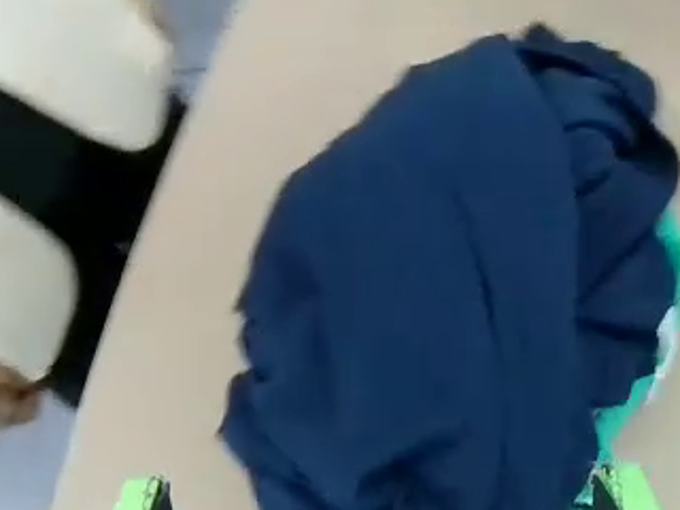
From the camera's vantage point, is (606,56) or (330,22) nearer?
(606,56)

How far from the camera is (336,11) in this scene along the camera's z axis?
58.7 cm

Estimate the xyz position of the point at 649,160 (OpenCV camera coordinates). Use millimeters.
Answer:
(163, -51, 385)

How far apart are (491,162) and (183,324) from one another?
0.282 m

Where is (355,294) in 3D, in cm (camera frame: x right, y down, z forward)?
(0.7, 1.7, 32.6)

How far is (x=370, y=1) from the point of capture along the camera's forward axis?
0.583m

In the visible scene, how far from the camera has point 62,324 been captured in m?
0.701

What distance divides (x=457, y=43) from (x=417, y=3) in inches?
1.97

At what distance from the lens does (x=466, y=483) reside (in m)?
0.290

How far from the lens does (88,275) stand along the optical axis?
2.368 ft

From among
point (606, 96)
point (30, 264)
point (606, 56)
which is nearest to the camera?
point (606, 96)

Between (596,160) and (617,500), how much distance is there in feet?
0.836

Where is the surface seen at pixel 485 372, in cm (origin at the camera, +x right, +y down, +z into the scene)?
(5.7, 4.7, 29.9)

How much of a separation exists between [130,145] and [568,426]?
0.528 meters

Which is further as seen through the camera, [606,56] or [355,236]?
[606,56]

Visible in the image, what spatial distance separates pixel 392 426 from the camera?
0.295 m

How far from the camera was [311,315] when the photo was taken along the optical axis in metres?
0.345

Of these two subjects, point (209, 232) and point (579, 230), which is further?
point (209, 232)

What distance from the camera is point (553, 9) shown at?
54.6 centimetres

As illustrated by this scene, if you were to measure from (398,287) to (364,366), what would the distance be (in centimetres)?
3.6

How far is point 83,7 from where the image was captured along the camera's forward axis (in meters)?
0.650

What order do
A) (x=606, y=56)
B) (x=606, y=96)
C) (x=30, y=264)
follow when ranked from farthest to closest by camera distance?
(x=30, y=264)
(x=606, y=56)
(x=606, y=96)

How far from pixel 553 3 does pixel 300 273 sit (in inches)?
12.98
